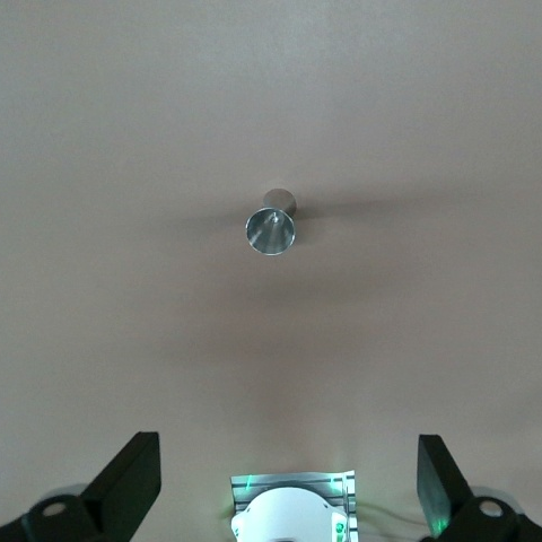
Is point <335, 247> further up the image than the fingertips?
Yes.

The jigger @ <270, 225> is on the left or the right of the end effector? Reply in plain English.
Aligning the TCP with the jigger @ <270, 225> requires a shift to the left.

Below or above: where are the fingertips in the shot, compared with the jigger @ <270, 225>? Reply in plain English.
The fingertips appear below the jigger @ <270, 225> in the shot.

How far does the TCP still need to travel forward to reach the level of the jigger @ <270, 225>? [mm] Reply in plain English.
Moving straight along its axis, the tool tip reaches the level of the jigger @ <270, 225> after 275 millimeters.

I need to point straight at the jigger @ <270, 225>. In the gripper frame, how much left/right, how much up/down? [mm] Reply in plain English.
To center the jigger @ <270, 225> on the tool axis, the gripper moves 38 millimeters to the left and 88 millimeters up.

